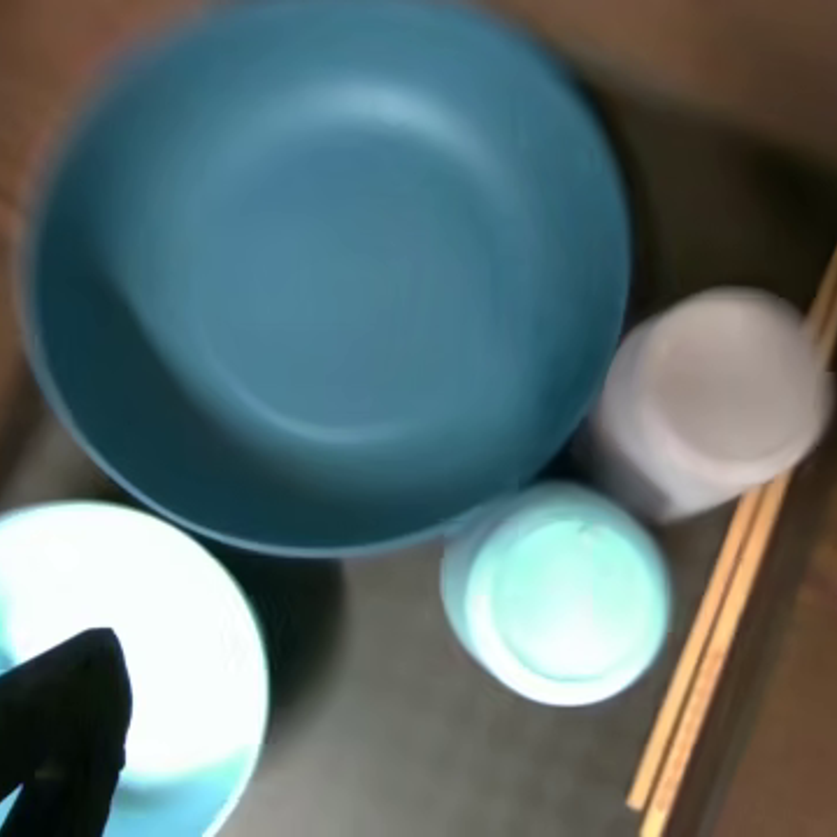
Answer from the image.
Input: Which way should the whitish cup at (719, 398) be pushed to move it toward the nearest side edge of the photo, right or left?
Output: Right.
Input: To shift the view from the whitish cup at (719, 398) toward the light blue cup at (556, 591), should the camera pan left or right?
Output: Left.
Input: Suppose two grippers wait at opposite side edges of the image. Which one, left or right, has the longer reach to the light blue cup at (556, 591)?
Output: Left.
